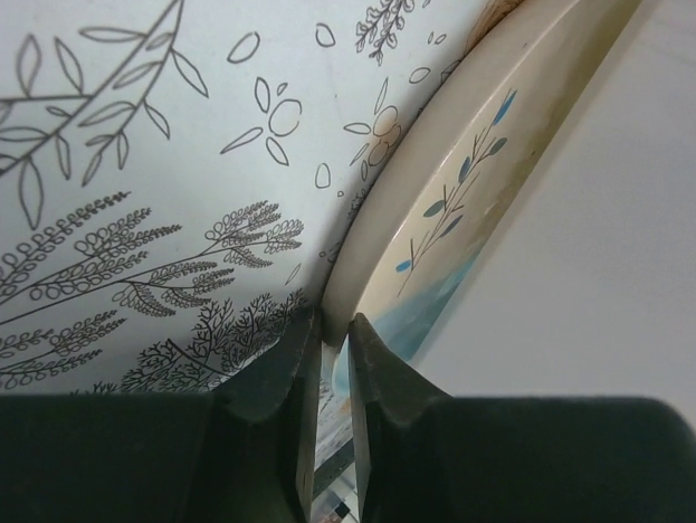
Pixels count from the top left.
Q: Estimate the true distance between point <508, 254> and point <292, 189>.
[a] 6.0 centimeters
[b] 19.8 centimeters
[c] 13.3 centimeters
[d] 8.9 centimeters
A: c
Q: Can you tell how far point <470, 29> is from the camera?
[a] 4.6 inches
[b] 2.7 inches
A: a
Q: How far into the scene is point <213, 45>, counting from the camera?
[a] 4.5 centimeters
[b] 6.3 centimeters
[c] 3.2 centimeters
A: b
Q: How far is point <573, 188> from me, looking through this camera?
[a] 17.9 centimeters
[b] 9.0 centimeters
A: a
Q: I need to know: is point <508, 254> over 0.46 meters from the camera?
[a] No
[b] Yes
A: a
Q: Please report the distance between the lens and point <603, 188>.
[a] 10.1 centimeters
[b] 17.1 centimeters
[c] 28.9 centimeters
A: b
